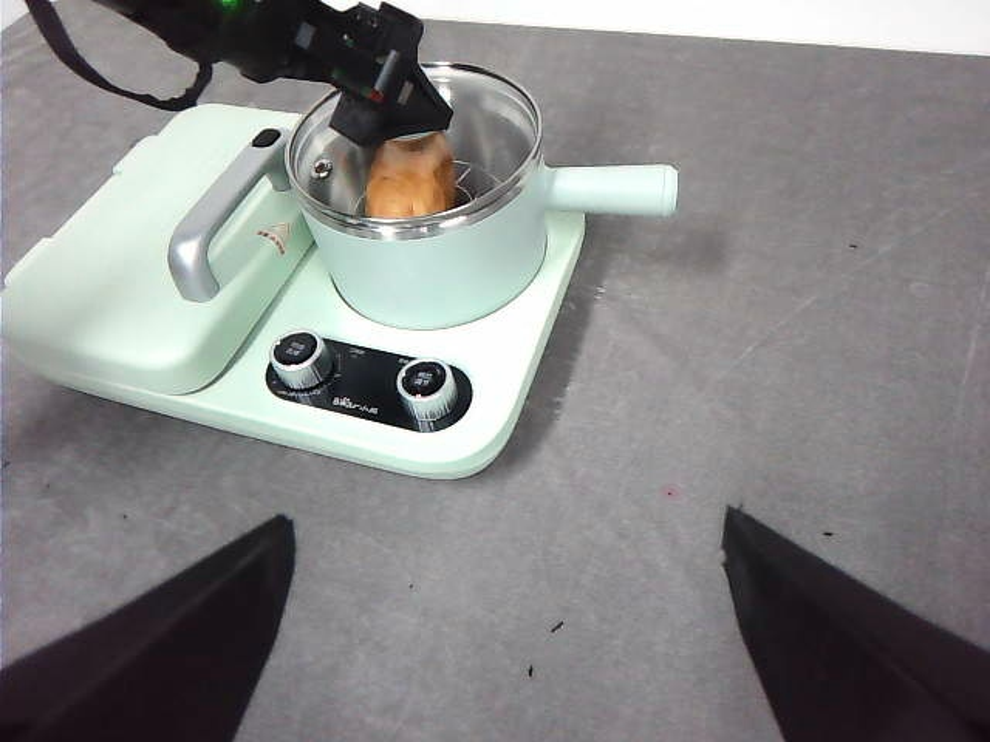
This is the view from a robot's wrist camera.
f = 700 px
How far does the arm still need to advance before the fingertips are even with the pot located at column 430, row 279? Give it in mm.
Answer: 300 mm.
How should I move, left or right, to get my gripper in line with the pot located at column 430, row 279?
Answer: Left.
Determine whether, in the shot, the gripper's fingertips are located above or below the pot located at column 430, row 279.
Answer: Below.
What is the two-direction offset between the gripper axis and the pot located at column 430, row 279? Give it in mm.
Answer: 46 mm to the left, then 28 mm down.
